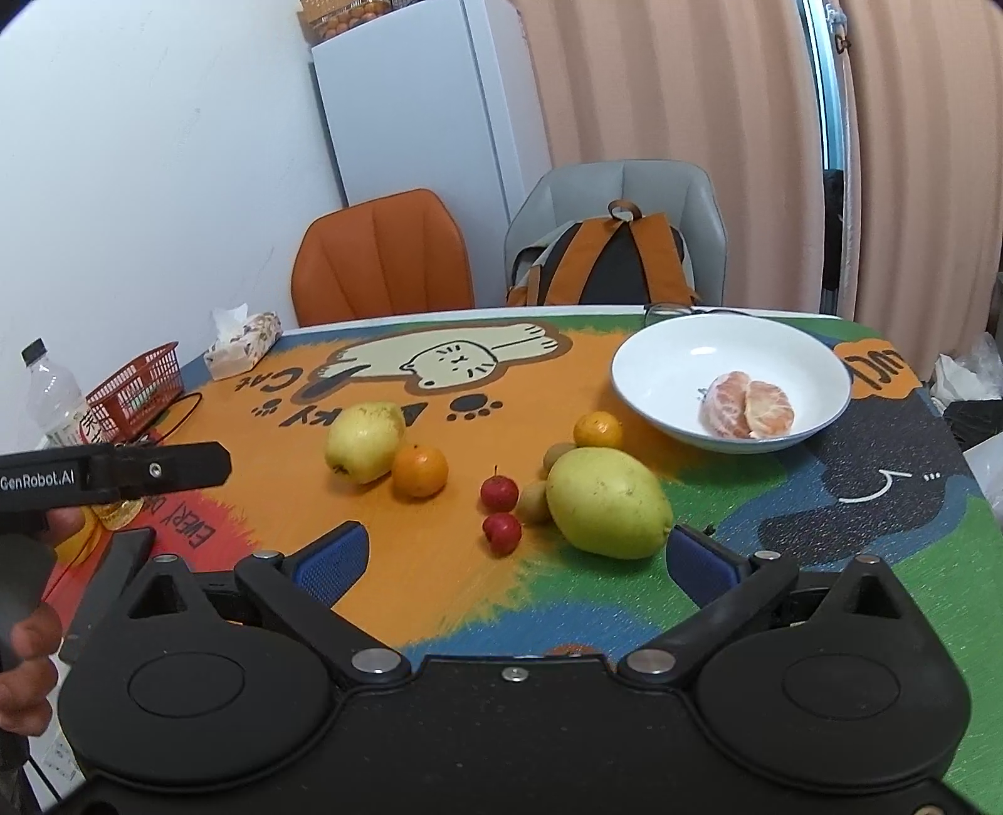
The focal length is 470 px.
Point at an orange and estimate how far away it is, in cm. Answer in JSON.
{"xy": [419, 471], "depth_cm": 33.3}
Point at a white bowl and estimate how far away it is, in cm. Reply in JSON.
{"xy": [663, 369], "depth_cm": 41.1}
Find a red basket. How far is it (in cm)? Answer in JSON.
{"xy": [130, 397], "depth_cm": 55.5}
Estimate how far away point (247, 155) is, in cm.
89.7
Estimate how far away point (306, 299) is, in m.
1.107
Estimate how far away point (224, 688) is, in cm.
4.4
